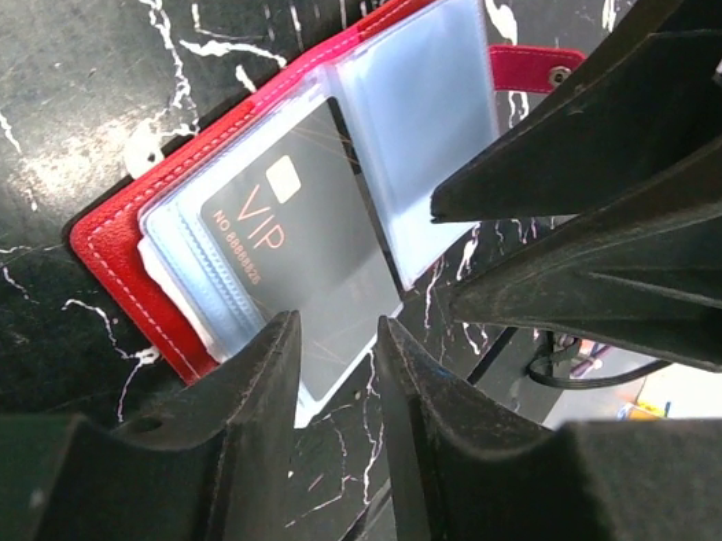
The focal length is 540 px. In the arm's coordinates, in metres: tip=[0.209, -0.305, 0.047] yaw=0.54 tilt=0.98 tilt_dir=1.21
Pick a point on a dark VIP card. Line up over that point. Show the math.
Dark VIP card: at (293, 258)
Spot straight below the gripper: (289, 308)
Gap right in the picture ≈ 0.001 m
Gap up in the picture ≈ 0.016 m
Picture right, in the arm's axes = (cos(yaw), sin(yaw)) = (cos(0.54), sin(0.54)) = (0.858, 0.514)
Picture up, in the arm's axes = (-sin(yaw), cos(yaw)) = (-0.514, 0.858)
Move = gap right × picture right + gap up × picture up = 0.001 × (0.858, 0.514) + 0.016 × (-0.514, 0.858) = (-0.007, 0.014) m
New position = tip + move = (0.209, -0.305) + (-0.007, 0.014) = (0.202, -0.291) m
Distance to move = √((-0.007)² + 0.014²) = 0.016 m
Lined up before the move (within 0.02 m)? 0.016 < 0.02, so yes
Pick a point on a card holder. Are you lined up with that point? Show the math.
Card holder: at (122, 221)
Spot straight below the gripper: (289, 308)
Gap right in the picture ≈ -0.044 m
Gap up in the picture ≈ 0.033 m
Picture right, in the arm's axes = (cos(yaw), sin(yaw)) = (cos(0.54), sin(0.54)) = (0.858, 0.514)
Picture up, in the arm's axes = (-sin(yaw), cos(yaw)) = (-0.514, 0.858)
Move = gap right × picture right + gap up × picture up = -0.044 × (0.858, 0.514) + 0.033 × (-0.514, 0.858) = (-0.055, 0.006) m
New position = tip + move = (0.209, -0.305) + (-0.055, 0.006) = (0.154, -0.299) m
Distance to move = √((-0.055)² + 0.006²) = 0.055 m
Lined up (within 0.02 m)? 0.055 ≥ 0.02, so no
